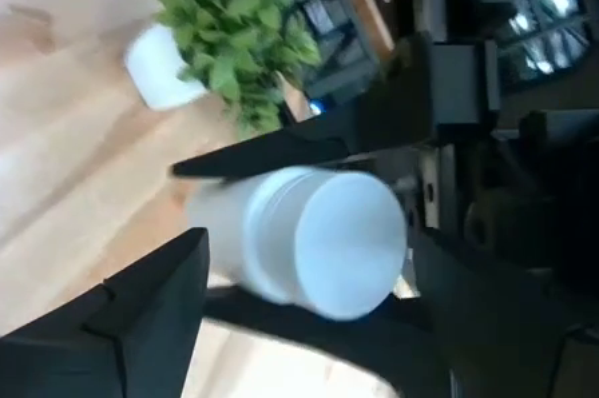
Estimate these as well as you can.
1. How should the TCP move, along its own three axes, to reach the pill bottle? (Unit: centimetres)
0.5 centimeters to the left, 0.4 centimeters up, 0.2 centimeters back
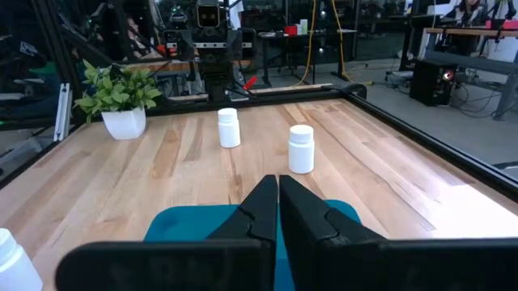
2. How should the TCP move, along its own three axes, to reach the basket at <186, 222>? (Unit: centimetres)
7.8 centimeters to the left, 10.4 centimeters down, 11.4 centimeters forward
